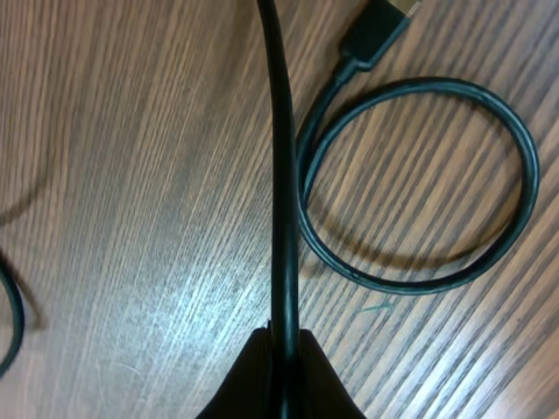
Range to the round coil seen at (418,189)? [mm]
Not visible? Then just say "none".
148 mm

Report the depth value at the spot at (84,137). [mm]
173 mm

